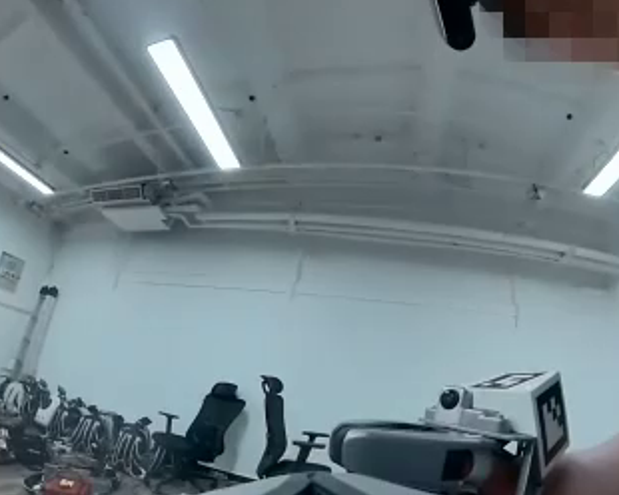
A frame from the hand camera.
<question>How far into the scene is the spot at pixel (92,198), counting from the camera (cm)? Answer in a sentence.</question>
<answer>Relative to the camera, the spot at pixel (92,198) sits at a depth of 346cm.</answer>
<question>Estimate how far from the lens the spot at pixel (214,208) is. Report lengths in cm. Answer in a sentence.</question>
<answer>From where the picture was taken, the spot at pixel (214,208) is about 369cm away.</answer>
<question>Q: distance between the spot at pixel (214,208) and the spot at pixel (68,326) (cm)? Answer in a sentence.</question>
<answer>A string stretched from the spot at pixel (214,208) to the spot at pixel (68,326) would measure 276cm.</answer>
